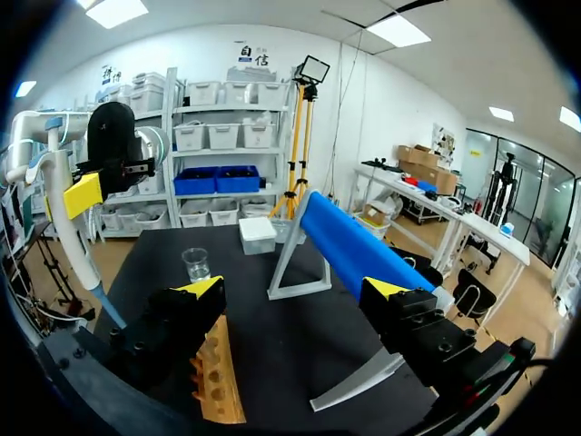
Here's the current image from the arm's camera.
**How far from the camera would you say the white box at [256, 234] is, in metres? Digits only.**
0.580

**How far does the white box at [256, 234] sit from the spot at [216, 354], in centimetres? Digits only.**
40.0

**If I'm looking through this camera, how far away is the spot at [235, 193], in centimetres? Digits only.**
175.9

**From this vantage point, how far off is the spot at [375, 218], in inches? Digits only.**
82.3

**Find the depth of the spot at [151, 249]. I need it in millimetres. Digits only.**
524

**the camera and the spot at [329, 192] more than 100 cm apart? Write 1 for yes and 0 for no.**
1

